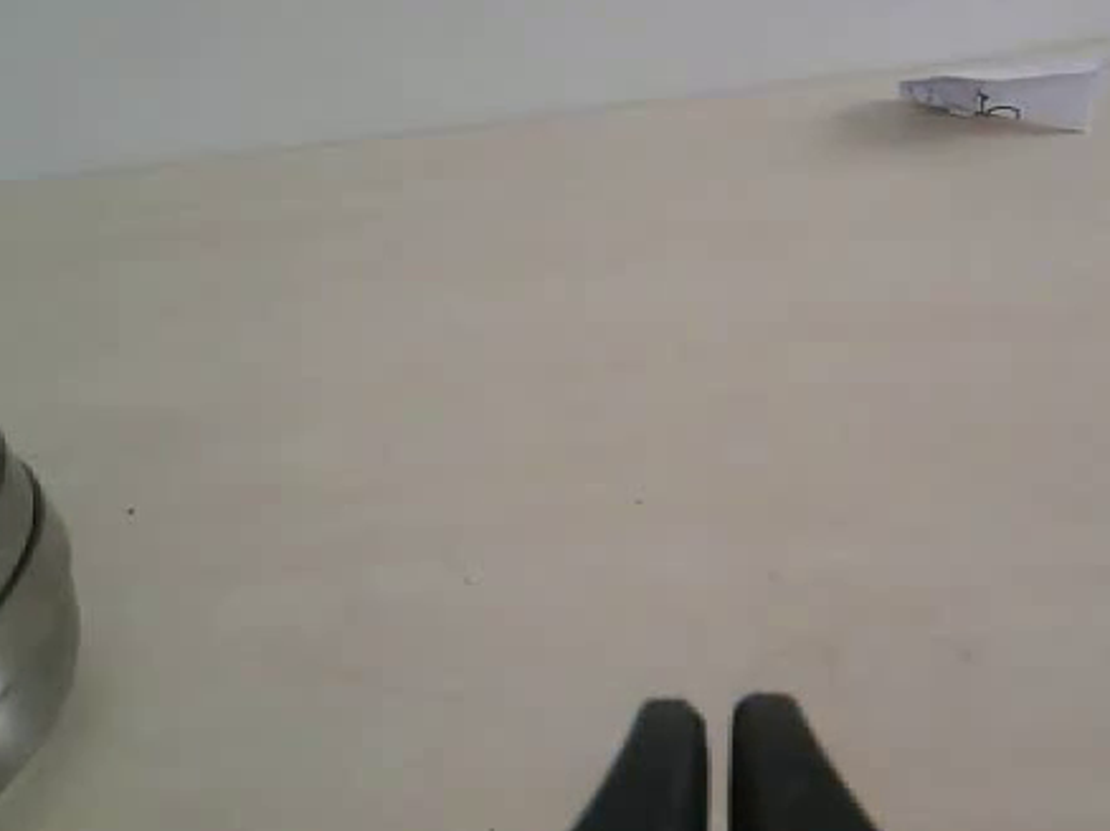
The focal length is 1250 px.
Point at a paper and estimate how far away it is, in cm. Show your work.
Pixel: (1007, 89)
Edges: (900, 96), (1098, 96)
Span in the image = 1098 - 900 = 198 px
Real span ≈ 9.4 cm
Distance from the camera = focal length · real span / span in the image = 1250 · 9.4 / 198 = 59.3 cm
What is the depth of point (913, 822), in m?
0.30
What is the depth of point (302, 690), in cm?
36.0
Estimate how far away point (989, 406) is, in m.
0.42
